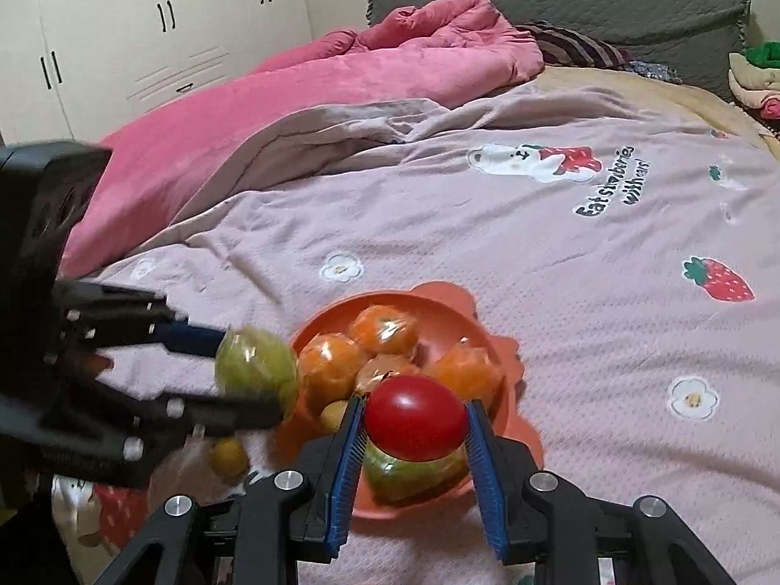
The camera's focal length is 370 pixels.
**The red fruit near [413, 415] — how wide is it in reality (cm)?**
Approximately 3.2 cm.

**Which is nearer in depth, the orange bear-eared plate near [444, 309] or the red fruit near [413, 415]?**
The red fruit.

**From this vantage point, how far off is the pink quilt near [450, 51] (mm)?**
Approximately 643 mm.

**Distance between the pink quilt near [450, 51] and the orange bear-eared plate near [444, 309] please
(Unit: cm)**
Approximately 69.3 cm.

